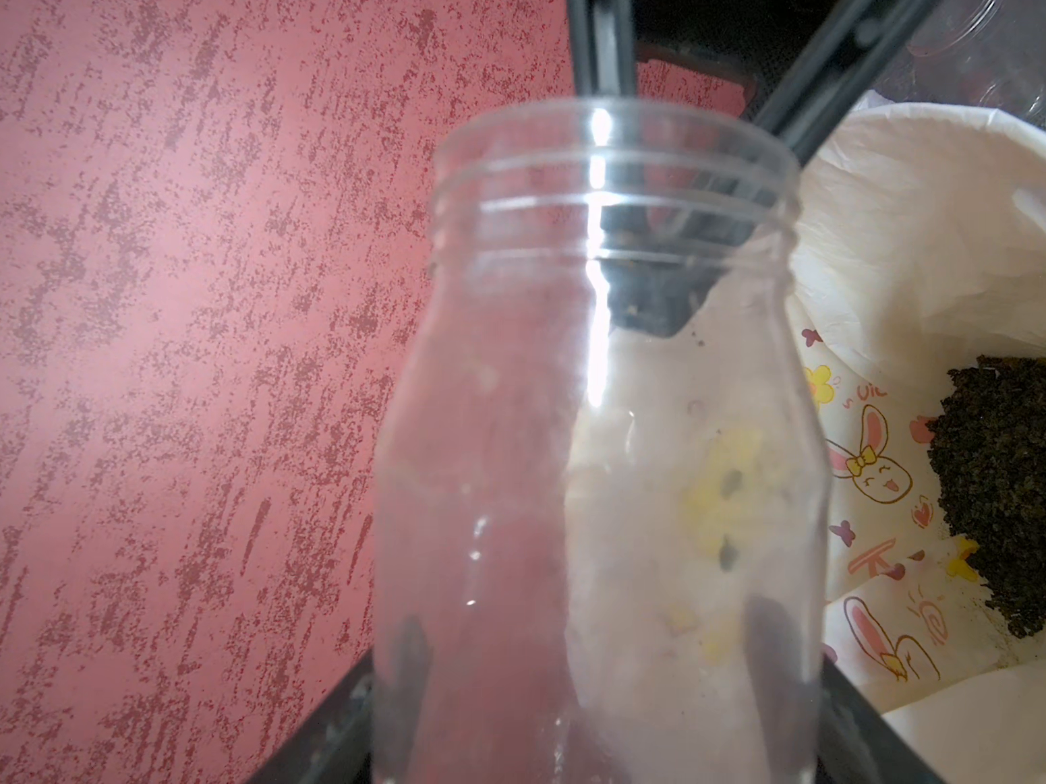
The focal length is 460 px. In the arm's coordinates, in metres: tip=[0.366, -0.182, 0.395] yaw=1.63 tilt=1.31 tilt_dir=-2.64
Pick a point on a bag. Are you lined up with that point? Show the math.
Bag: at (925, 205)
Spot straight below the gripper: (1016, 666)
Error right in the image: about 0.062 m (measured in the arm's xy plane; from this camera angle, the point appears left of the landing spot)
Error up in the image: about 0.163 m
Image right, in the arm's axes = (cos(yaw), sin(yaw)) = (cos(1.63), sin(1.63)) = (-0.059, 0.998)
Image up, in the arm's axes = (-sin(yaw), cos(yaw)) = (-0.998, -0.059)
Move = error right * image right + error up * image up = 0.062 * (-0.059, 0.998) + 0.163 * (-0.998, -0.059) = (-0.166, 0.052) m
New position = tip + move = (0.366, -0.182) + (-0.166, 0.052) = (0.200, -0.130) m
Distance to move = sqrt((-0.166)^2 + 0.052^2) = 0.174 m
Lined up (within 0.02 m)? 0.174 >= 0.02, so no
